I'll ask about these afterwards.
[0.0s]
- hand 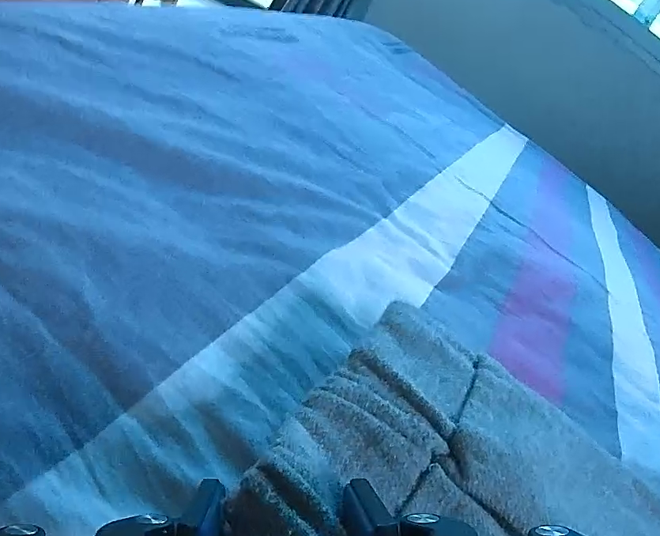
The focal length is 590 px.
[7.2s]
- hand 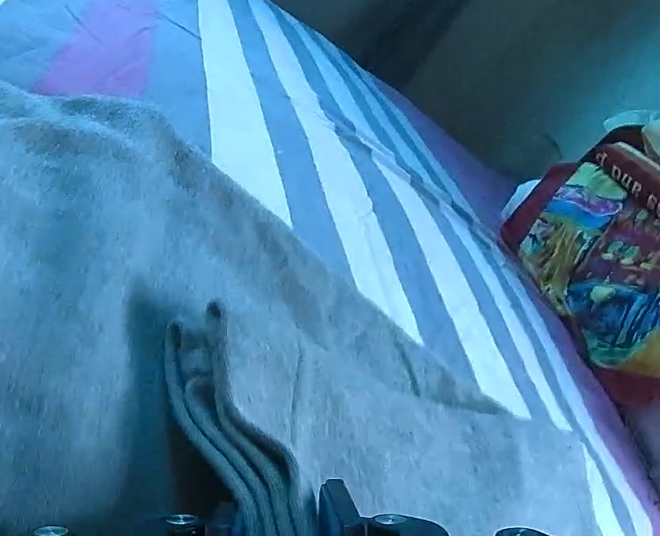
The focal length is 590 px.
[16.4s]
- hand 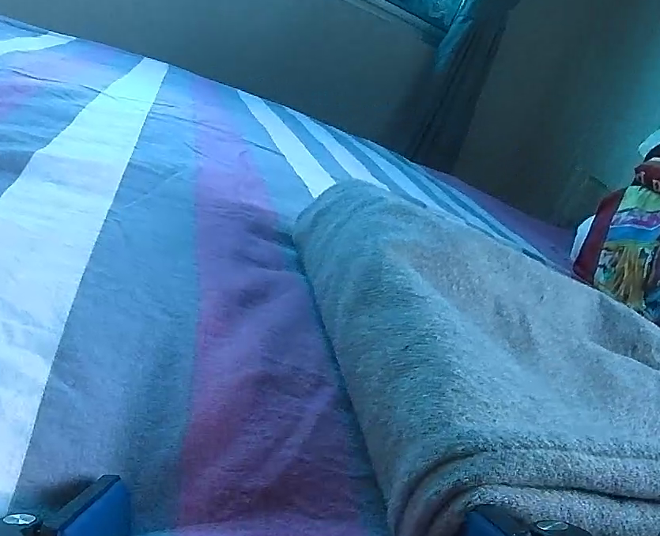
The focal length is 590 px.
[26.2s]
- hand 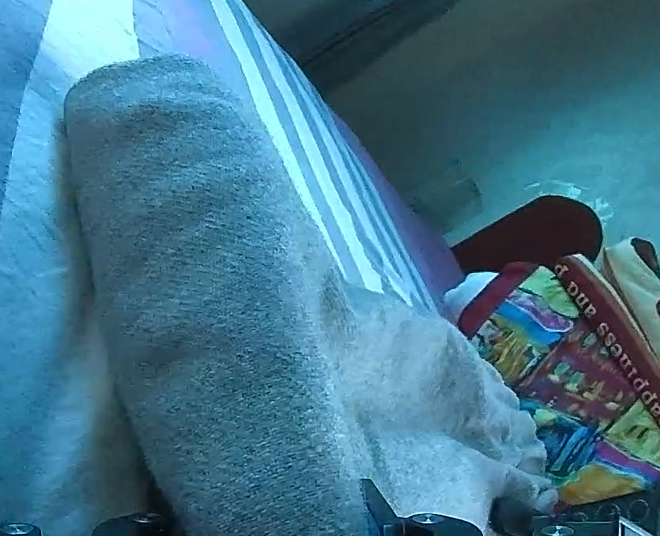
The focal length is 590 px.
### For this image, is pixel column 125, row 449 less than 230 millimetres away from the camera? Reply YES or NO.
YES.

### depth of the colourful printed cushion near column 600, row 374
The depth is 932 millimetres.

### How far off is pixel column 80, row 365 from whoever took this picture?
159 millimetres, roughly.

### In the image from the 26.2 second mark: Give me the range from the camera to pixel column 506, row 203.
I'd say 1807 millimetres.

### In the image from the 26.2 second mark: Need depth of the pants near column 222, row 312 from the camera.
It's 136 millimetres away.

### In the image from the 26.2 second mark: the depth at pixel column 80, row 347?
Close to 163 millimetres.

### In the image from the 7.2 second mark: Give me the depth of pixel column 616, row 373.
I'd estimate 804 millimetres.

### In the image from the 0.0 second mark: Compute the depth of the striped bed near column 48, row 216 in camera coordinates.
The camera is 220 millimetres from the striped bed near column 48, row 216.

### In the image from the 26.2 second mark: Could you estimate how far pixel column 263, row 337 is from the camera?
It's roughly 132 millimetres from the lens.

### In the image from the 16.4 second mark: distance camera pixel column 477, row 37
Roughly 1990 millimetres.

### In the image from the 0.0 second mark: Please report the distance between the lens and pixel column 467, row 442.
185 millimetres, roughly.

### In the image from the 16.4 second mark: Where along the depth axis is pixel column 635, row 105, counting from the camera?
1748 millimetres.

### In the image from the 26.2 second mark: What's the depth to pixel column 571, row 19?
It's 1908 millimetres away.

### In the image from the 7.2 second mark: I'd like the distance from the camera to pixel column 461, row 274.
561 millimetres or so.

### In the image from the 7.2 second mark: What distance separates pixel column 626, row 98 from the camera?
1618 millimetres.

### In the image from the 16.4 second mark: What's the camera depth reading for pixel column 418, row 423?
Estimated at 163 millimetres.

